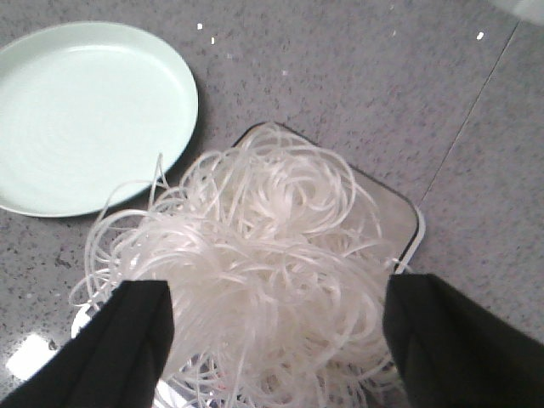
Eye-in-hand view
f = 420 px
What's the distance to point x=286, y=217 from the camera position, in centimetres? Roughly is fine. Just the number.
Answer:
25
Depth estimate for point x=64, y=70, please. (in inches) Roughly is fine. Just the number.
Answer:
14
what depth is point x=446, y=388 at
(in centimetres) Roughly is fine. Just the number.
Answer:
7
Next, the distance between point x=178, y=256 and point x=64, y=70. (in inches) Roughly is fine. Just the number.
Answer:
9
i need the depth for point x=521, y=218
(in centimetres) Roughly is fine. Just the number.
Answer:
32
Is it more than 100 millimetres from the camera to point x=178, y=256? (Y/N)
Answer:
Y
